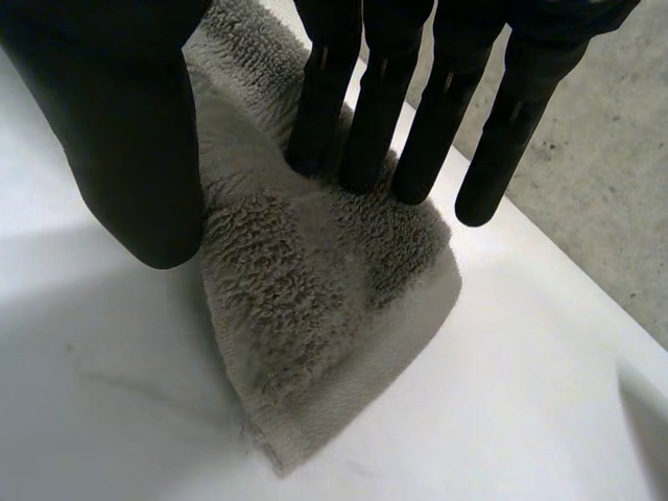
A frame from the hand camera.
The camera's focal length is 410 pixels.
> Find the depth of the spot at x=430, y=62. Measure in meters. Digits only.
0.538
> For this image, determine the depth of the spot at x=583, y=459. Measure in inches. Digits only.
7.2
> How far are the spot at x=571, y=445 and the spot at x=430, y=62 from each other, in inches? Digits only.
19.1
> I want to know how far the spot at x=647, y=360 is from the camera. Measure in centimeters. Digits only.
36.3
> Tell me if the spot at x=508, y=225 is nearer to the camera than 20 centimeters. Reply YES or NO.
NO.
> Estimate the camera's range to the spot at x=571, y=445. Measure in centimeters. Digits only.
18.6
